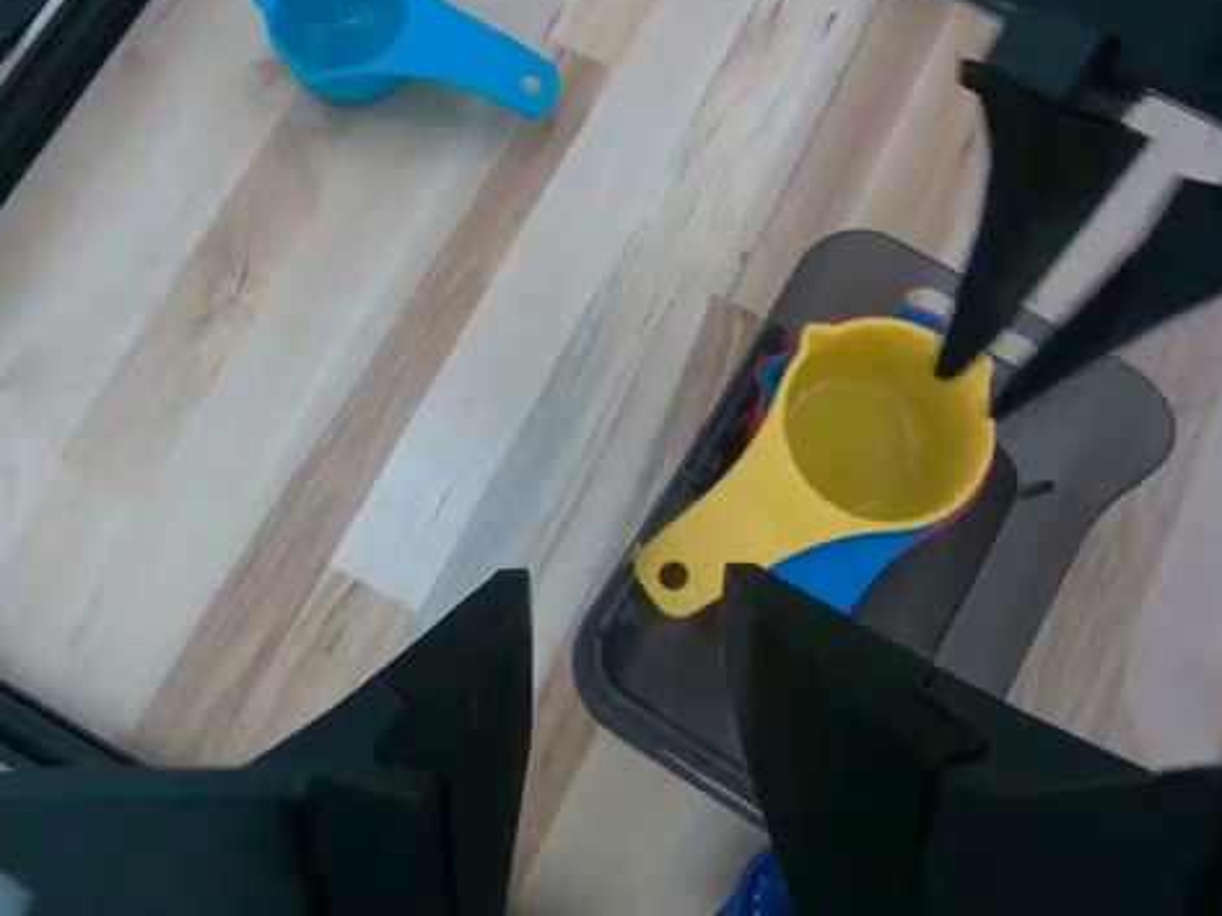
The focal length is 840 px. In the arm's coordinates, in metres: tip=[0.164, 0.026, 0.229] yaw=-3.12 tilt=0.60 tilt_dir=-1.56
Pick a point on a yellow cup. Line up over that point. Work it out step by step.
Yellow cup: pixel (883, 442)
Spot straight below the gripper: (571, 649)
Offset right in the picture ≈ 0.129 m
Offset up in the picture ≈ 0.082 m
Picture right, in the arm's axes = (cos(yaw), sin(yaw)) = (cos(-3.12), sin(-3.12)) = (-1.000, -0.022)
Picture up, in the arm's axes = (-sin(yaw), cos(yaw)) = (0.022, -1.000)
Move = offset right * picture right + offset up * picture up = 0.129 * (-1.000, -0.022) + 0.082 * (0.022, -1.000) = (-0.127, -0.085) m
Goal = tip + move = (0.164, 0.026) + (-0.127, -0.085) = (0.037, -0.059) m
Length of the move = sqrt((-0.127)^2 + (-0.085)^2) = 0.153 m
Lined up to begin with (within 0.02 m)? 0.153 >= 0.02, so no
